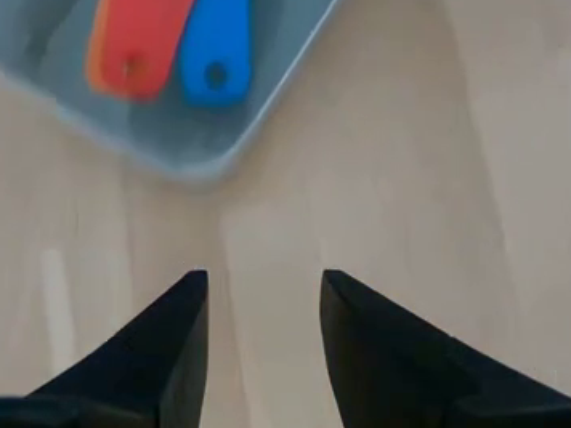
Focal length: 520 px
(1) The surface at column 217, row 374 — depth?
Solution: It's roughly 0.256 m from the lens.
(2) From where the camera stands, is the surface at column 141, row 254 or the red handle @ column 133, row 2 closer?
Solution: The red handle @ column 133, row 2 is the nearer one.
(3) the surface at column 477, row 367 or the blue handle @ column 218, row 24 nearer to camera
Solution: The surface at column 477, row 367.
(4) For this photo, is the surface at column 21, row 12 or the surface at column 538, row 36 closer to the camera?
Solution: The nearer one is the surface at column 21, row 12.
(5) Find the distance between the surface at column 87, row 305 and the camera.
Solution: It's 0.255 m away.
